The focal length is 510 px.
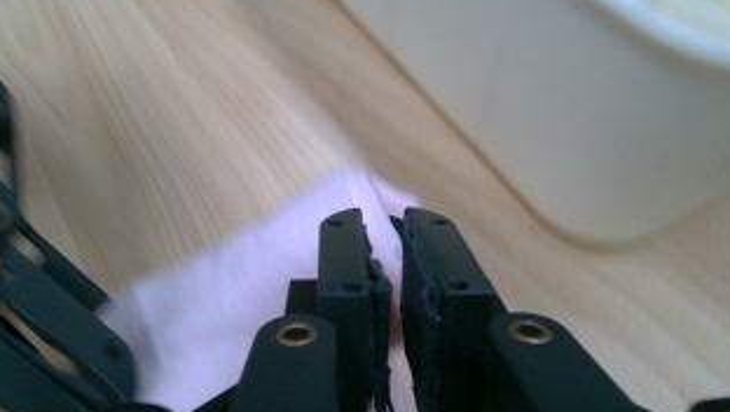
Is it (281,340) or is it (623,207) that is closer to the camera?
(281,340)

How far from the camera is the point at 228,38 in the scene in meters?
0.22

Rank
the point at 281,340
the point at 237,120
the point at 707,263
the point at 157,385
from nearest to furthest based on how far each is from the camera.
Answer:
the point at 281,340 → the point at 157,385 → the point at 707,263 → the point at 237,120

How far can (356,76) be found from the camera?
208 millimetres

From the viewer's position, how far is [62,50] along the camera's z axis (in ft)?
0.69

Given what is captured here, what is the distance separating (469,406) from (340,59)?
0.17m

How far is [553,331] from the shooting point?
0.07 metres

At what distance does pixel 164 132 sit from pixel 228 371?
0.10 metres

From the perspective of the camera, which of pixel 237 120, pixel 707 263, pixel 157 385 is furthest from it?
pixel 237 120

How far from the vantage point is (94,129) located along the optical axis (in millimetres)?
184

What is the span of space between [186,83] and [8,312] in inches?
4.88

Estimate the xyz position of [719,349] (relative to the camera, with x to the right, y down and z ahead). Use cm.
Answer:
(10.0, 4.1, 14.6)

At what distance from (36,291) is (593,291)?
146mm

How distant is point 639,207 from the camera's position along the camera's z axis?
0.468 ft

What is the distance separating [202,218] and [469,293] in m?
0.11

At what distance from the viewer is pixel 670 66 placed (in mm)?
103

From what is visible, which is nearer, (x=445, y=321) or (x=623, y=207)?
(x=445, y=321)

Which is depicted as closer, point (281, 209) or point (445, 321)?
point (445, 321)

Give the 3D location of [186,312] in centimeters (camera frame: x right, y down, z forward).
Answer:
(-4.7, 2.8, 13.2)

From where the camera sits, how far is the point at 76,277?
0.11 metres

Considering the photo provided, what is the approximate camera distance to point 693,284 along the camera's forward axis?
0.520 feet

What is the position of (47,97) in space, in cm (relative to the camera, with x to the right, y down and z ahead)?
(-12.5, -4.3, 19.4)

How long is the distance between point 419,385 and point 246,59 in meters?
0.17
